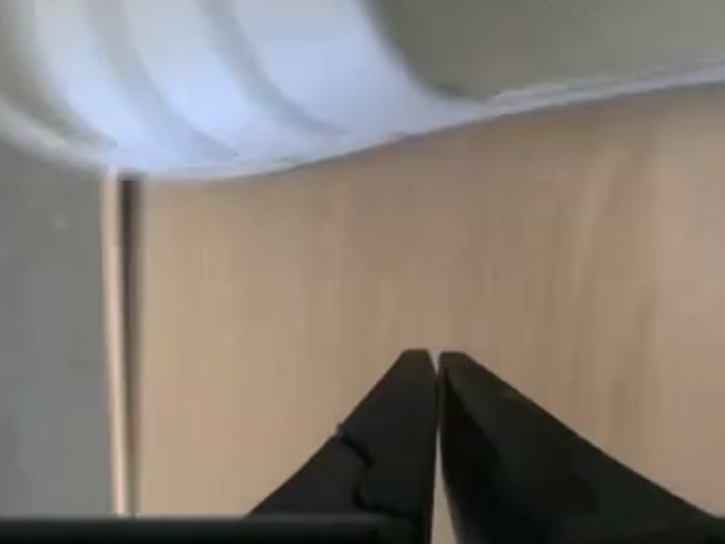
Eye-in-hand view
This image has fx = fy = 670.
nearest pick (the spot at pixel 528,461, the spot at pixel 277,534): The spot at pixel 277,534
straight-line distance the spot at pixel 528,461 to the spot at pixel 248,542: 0.04 metres
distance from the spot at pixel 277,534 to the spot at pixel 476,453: 0.05 metres
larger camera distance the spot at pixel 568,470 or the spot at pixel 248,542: The spot at pixel 568,470
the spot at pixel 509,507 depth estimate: 0.07 metres
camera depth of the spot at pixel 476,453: 0.08 metres
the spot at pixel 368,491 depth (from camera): 0.06 metres
